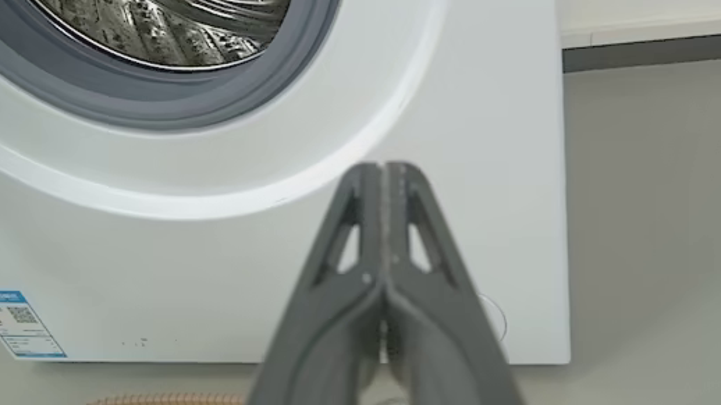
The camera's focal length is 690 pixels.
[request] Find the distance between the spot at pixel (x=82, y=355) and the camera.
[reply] about 77.5 centimetres
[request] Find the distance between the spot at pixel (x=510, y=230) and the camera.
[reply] about 55.8 centimetres
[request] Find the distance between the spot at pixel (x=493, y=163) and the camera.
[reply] about 51.6 centimetres
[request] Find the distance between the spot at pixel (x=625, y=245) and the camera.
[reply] about 81.1 centimetres
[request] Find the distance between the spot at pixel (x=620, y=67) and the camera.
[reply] about 109.0 centimetres
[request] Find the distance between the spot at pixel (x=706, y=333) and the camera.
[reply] about 69.8 centimetres
